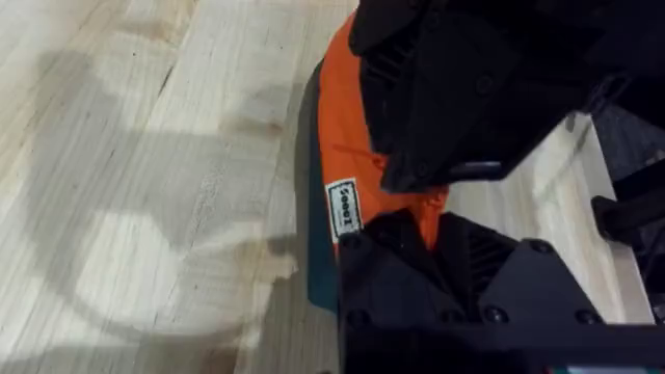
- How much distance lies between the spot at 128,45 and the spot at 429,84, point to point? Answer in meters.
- Just about 0.249 m.
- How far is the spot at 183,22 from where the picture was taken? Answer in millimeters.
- Close to 303 mm.
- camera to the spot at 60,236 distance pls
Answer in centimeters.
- Maybe 20.9 cm.
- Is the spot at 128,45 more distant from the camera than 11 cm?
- Yes.
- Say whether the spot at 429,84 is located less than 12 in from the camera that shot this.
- Yes.
